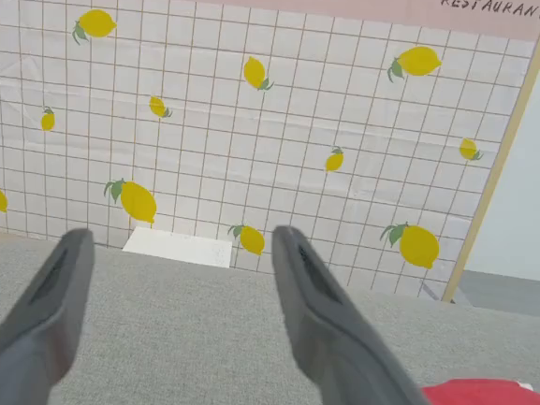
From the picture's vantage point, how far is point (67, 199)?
0.957 m

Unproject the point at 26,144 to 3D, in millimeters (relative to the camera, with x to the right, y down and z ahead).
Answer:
(-521, -129, 904)

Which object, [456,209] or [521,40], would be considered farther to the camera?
[456,209]

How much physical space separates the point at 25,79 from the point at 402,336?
826 millimetres

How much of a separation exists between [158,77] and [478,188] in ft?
2.133

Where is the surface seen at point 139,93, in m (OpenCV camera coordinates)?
(-0.255, -0.220, 0.876)

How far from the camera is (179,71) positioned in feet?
2.841

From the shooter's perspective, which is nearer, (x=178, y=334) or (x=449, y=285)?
(x=178, y=334)

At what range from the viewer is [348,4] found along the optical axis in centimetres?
84.7

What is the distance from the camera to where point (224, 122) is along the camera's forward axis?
0.910 metres

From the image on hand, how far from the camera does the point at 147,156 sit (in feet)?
3.042

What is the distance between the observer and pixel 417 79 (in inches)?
35.34

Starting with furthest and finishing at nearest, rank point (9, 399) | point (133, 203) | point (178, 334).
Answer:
point (133, 203)
point (178, 334)
point (9, 399)

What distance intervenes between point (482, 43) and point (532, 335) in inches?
22.94

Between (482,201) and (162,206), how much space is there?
2.070ft

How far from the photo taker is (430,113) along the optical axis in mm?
921

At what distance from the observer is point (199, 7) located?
2.712 feet

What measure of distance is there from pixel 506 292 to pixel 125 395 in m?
1.182

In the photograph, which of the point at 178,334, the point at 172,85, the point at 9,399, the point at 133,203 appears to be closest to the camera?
the point at 9,399

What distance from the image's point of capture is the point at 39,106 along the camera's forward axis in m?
0.875

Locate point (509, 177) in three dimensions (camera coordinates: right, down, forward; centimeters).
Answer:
(52.7, -5.7, 116.7)

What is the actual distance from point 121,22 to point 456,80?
0.616 metres

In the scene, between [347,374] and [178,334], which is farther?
[178,334]
